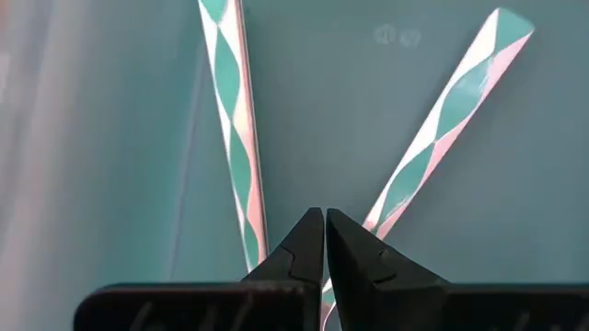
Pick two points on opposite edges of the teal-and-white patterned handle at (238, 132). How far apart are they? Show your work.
Actual size ≈ 1.3 cm
Opposite edges: (223, 135), (255, 130)
Apparent size = sqrt((255 - 223)^2 + (135 - 130)^2) = 32 px
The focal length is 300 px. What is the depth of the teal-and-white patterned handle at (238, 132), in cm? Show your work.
Distance from the camera = focal length * actual size / apparent size = 300 * 1.3 / 32 = 12.2 cm
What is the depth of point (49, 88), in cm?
12.7
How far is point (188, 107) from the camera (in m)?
0.117
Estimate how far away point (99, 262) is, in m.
0.125
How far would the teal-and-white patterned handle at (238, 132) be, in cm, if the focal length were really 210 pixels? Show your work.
Distance from the camera = focal length * actual size / apparent size = 210 * 1.3 / 32 = 8.5 cm
